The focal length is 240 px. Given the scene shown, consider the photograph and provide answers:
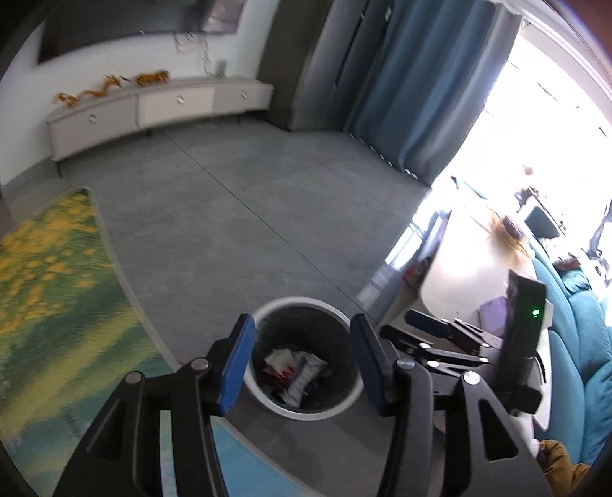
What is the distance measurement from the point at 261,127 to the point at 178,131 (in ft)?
2.398

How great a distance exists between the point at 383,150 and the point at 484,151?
117.9 centimetres

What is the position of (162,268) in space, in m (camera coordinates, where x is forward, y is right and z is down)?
(0.712, -0.488, 0.038)

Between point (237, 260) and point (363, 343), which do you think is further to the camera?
point (237, 260)

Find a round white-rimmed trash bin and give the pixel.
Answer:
(268, 398)

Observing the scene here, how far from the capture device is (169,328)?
593mm

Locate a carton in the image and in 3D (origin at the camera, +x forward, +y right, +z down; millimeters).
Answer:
(297, 373), at (499, -14, 267)

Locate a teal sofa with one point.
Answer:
[585,344]

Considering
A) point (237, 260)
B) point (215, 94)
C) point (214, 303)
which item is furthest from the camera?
point (215, 94)

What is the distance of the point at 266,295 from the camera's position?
0.778 metres

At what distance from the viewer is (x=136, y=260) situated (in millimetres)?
692

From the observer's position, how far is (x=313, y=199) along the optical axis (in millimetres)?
1249

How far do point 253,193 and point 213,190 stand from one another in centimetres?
20.3

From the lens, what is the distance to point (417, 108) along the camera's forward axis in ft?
5.413

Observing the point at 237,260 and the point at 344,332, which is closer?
the point at 344,332

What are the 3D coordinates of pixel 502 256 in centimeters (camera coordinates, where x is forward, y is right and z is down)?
(63.8, 74.0, -0.5)

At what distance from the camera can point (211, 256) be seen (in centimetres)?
81.2

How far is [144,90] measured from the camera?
930mm

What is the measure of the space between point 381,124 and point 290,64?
1.097 metres

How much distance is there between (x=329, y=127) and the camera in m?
2.201
